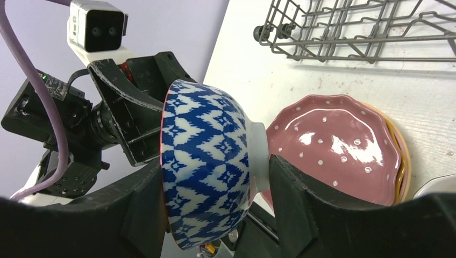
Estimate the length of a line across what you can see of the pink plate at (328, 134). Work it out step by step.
Real size ≈ 17.5 cm
Edge pixels: (282, 110), (396, 172)
Apparent size = √((396 − 282)² + (172 − 110)²) = 130 px
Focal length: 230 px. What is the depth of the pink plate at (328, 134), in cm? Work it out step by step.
Depth = focal length × real size ÷ apparent size = 230 × 17.5 ÷ 130 = 31.0 cm
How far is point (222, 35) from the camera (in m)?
0.72
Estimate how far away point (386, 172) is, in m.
0.27
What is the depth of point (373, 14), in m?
0.36
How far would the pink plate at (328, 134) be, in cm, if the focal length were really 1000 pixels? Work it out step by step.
Depth = focal length × real size ÷ apparent size = 1000 × 17.5 ÷ 130 = 134.6 cm
